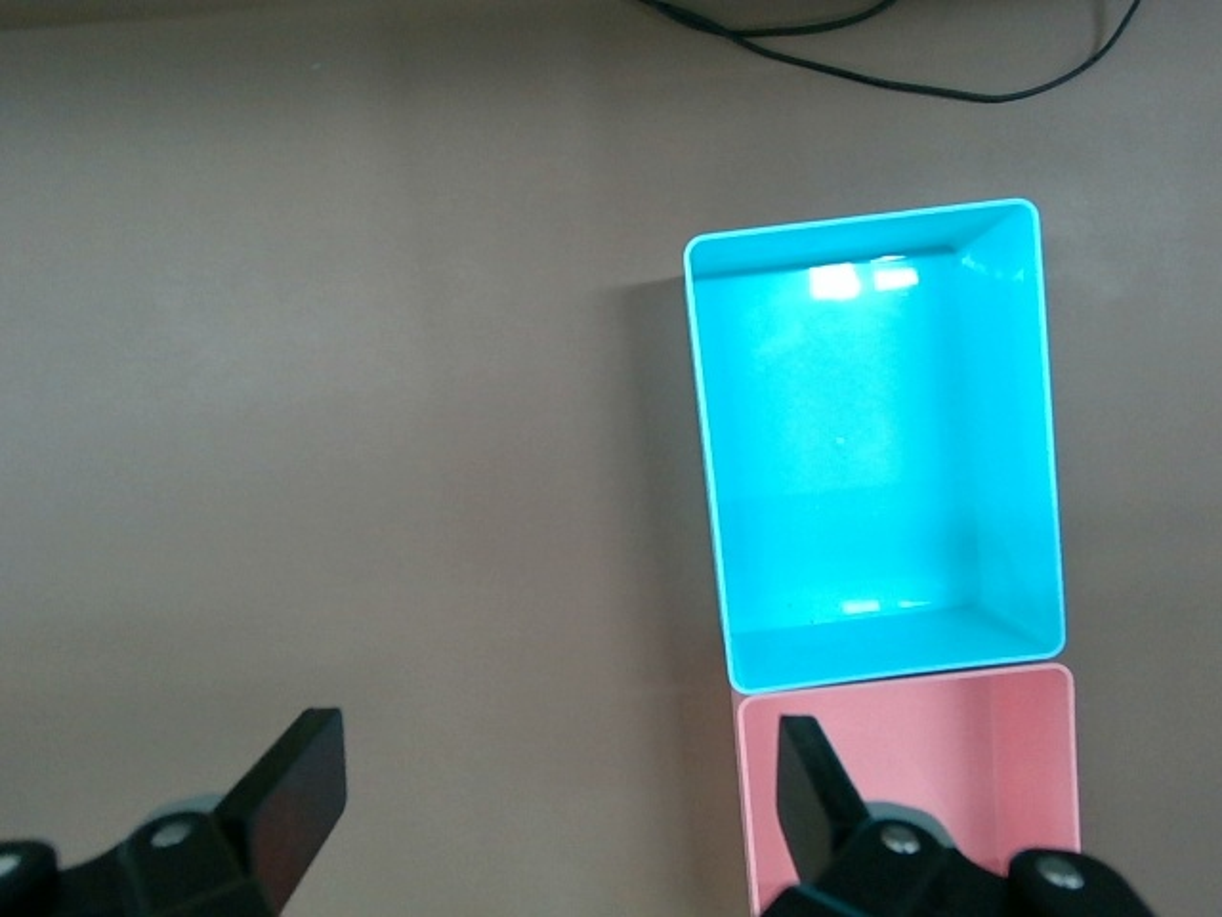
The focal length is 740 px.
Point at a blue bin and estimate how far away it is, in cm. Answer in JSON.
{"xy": [871, 348], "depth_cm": 60.6}
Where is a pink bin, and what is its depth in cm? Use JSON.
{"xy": [974, 749], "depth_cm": 63.1}
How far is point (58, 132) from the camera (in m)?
0.590
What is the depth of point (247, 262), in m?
0.599
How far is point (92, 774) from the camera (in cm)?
63.6
